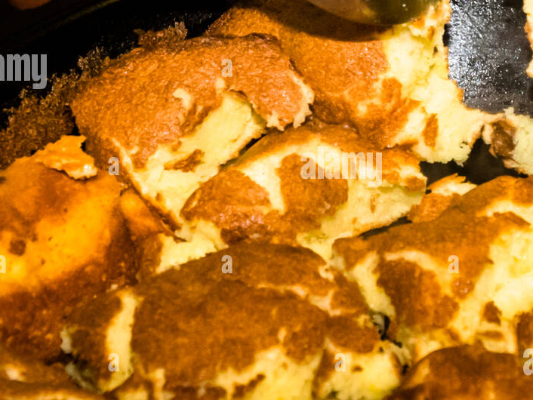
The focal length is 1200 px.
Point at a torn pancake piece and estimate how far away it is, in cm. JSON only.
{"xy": [234, 353], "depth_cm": 28.3}
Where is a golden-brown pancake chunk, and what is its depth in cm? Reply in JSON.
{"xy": [376, 77], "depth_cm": 34.4}
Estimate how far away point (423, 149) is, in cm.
35.2
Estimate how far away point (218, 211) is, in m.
0.322
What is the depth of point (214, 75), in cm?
34.0
